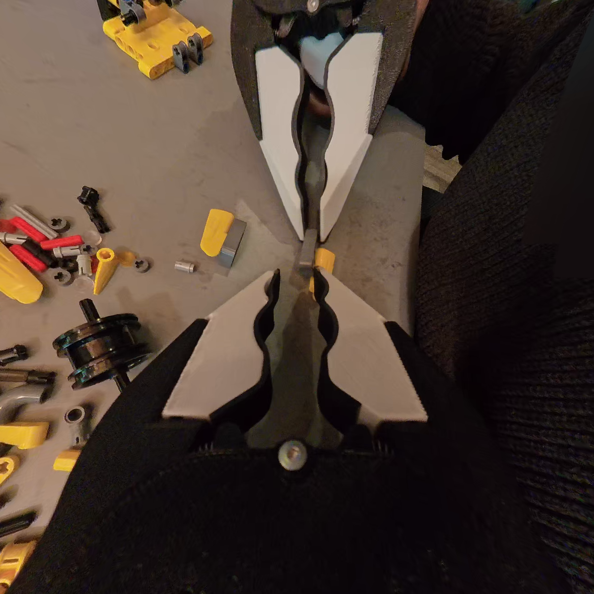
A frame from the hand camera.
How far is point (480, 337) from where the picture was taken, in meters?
0.150 meters
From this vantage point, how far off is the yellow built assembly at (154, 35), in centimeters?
17.2 centimeters
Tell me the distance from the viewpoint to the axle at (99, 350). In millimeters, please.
99 millimeters
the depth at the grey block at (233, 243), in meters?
0.144 meters
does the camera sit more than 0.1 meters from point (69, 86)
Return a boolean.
True
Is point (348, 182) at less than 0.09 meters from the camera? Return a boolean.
False
